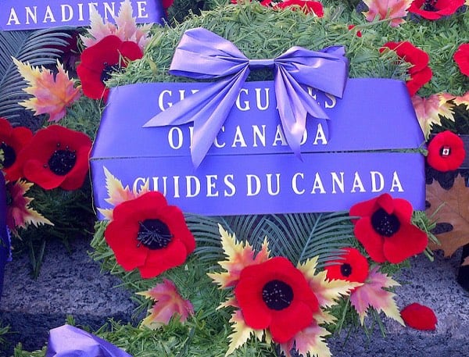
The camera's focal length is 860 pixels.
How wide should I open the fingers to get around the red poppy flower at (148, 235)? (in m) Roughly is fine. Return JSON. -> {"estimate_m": 0.09}
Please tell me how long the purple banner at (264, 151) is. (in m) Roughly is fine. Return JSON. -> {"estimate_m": 0.37}
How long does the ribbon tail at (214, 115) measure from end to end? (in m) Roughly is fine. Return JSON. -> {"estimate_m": 0.12}
